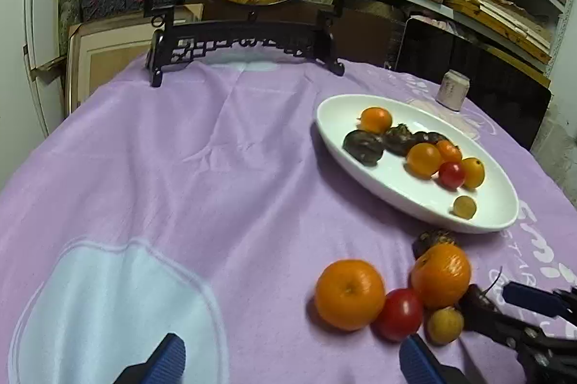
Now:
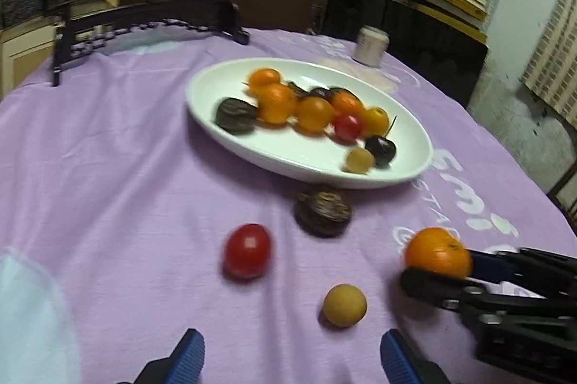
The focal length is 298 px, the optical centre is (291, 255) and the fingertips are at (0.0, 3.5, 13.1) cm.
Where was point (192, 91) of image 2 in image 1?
[320, 120]
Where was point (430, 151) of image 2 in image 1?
[517, 204]
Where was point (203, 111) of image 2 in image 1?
[336, 142]
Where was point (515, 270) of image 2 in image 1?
[568, 308]
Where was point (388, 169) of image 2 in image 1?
[487, 217]
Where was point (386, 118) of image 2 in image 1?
[482, 169]
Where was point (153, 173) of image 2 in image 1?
[294, 193]
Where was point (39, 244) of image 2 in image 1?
[174, 243]
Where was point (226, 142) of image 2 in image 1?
[359, 174]
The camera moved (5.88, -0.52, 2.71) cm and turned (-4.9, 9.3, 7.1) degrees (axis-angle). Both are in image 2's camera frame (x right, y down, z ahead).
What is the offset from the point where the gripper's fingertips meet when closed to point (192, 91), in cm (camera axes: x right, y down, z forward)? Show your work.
Same point in image 1: (320, 120)
Lens distortion: too large to triangulate
Estimated depth ≈ 23.1 cm
Right of the camera ≈ -9.0 cm
Down from the camera ≈ -14.9 cm
Offset = (right, down, depth) − fingertips = (-9.0, -14.9, 23.1) − (0.0, 3.5, 13.1) = (-9.0, -18.4, 10.0) cm
Would closing now pinch that exact spot? no
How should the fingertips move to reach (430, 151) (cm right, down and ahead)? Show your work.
Same point in image 1: (517, 204)
Lens distortion: too large to triangulate
Estimated depth ≈ 26.1 cm
Right of the camera ≈ 14.0 cm
Down from the camera ≈ -10.4 cm
Offset = (right, down, depth) − fingertips = (14.0, -10.4, 26.1) − (0.0, 3.5, 13.1) = (14.0, -13.9, 13.0) cm
Would closing now pinch that exact spot? no
